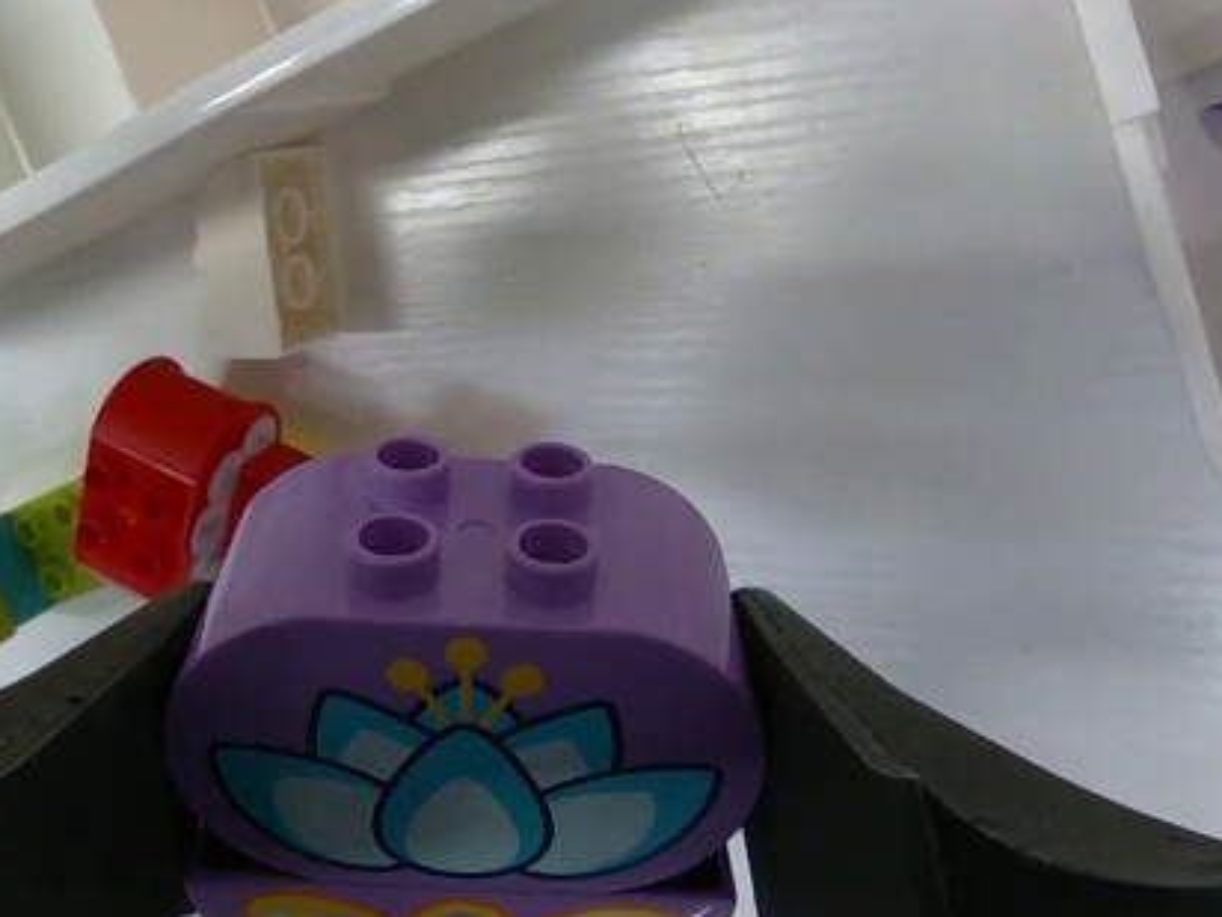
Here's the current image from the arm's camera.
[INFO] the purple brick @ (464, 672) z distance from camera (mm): 113
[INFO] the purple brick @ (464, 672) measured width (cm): 5.4
